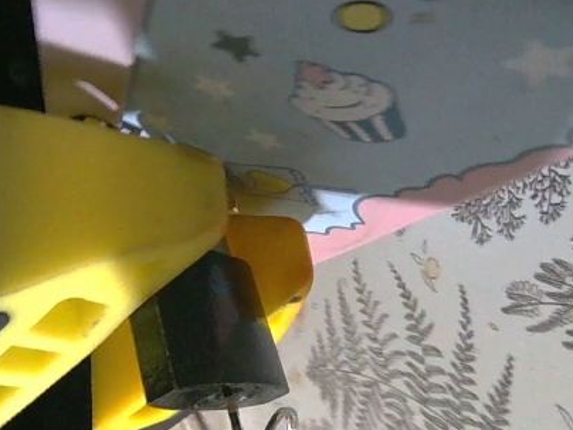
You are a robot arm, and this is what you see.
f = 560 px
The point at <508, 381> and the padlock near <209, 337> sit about 110 mm from each other.
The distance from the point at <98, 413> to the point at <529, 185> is 125 mm.
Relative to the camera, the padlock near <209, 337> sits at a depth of 88 mm.
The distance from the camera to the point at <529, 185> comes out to 155 mm.
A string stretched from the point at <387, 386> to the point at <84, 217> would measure 175 mm.
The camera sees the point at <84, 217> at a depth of 80 mm.
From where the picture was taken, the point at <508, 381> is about 162 mm away.
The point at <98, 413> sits 118 mm from the camera.
